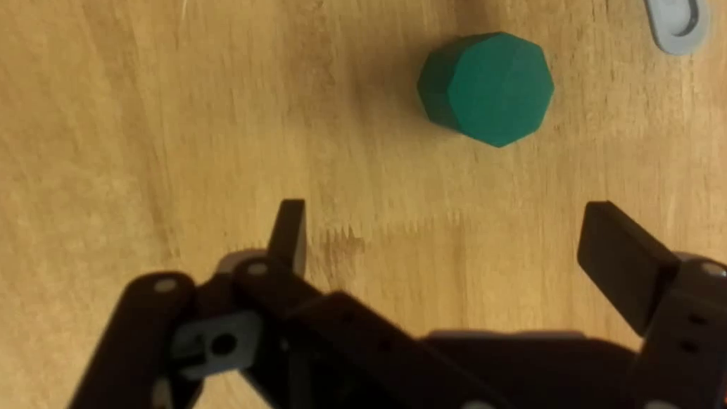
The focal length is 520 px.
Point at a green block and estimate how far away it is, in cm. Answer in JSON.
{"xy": [486, 82], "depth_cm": 17.6}
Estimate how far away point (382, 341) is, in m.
0.086
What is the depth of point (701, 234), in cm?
24.0
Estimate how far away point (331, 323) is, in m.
0.090
